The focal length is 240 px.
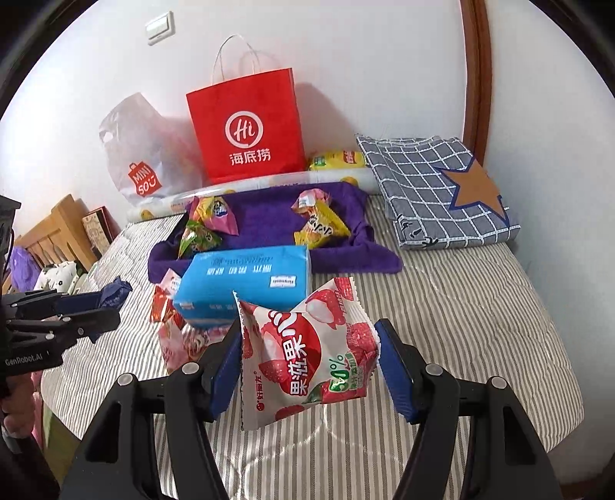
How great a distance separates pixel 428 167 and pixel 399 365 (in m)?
0.474

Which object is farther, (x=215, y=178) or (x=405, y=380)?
(x=215, y=178)

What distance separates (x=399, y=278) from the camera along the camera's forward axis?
300 mm

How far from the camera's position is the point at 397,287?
290mm

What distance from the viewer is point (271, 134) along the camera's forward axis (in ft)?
1.417

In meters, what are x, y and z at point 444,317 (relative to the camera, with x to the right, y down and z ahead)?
(0.160, 0.069, 0.248)

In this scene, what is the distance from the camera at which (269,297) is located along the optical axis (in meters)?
0.227

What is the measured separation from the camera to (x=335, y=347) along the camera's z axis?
0.095 m

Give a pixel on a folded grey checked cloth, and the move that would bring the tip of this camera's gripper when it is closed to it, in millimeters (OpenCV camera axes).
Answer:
[438,189], offset (242, -174, 264)

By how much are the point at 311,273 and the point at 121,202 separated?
81.4 centimetres

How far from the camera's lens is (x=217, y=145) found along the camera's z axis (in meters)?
0.450

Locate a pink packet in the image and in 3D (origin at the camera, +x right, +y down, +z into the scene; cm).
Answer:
(177,346), at (-15.0, 9.6, 22.1)

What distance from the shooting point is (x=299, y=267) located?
0.824ft

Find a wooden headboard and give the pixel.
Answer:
[58,235]

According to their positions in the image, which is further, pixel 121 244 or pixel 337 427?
pixel 121 244

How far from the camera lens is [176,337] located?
0.229 meters

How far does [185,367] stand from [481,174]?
55.1cm

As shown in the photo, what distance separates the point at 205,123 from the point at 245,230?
0.867 ft

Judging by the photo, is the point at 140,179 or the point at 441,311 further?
the point at 140,179

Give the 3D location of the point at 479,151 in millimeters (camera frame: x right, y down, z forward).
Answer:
(460, -300, 477)
